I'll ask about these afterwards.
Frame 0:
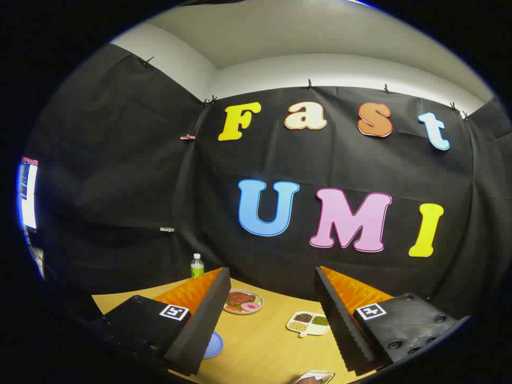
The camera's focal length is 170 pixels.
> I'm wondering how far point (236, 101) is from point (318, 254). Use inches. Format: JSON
{"estimate_in": 48.0}
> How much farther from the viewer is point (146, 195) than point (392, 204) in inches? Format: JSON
{"estimate_in": 11.9}
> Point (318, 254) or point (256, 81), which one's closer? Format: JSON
{"estimate": "point (318, 254)"}
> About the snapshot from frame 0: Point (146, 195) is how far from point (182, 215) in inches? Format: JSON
{"estimate_in": 11.5}
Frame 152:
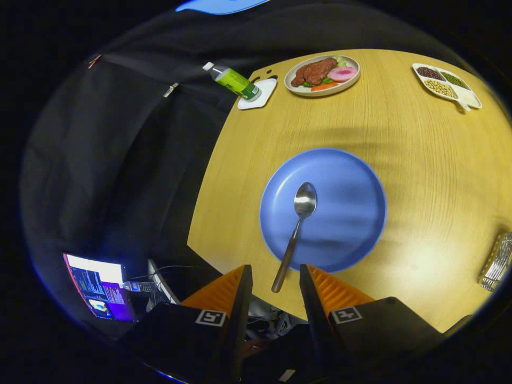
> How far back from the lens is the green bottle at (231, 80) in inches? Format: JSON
{"estimate_in": 15.4}
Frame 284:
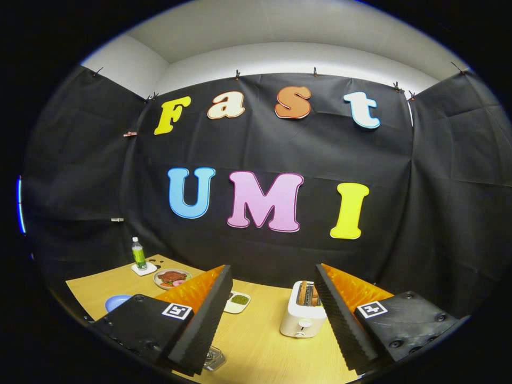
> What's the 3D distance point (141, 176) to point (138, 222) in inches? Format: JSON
{"estimate_in": 14.6}
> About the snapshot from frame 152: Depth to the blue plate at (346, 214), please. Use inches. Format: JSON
{"estimate_in": 8.9}
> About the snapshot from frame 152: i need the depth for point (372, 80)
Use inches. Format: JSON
{"estimate_in": 9.3}
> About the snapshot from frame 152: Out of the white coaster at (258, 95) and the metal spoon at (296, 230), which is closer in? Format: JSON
{"estimate": "metal spoon"}
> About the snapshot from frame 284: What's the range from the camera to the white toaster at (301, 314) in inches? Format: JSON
{"estimate_in": 11.4}
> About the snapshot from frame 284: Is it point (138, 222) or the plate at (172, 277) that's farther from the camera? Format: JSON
{"estimate": "point (138, 222)"}
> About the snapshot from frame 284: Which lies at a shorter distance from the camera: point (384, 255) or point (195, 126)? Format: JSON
{"estimate": "point (384, 255)"}
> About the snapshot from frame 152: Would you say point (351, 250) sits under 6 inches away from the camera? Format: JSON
{"estimate": false}
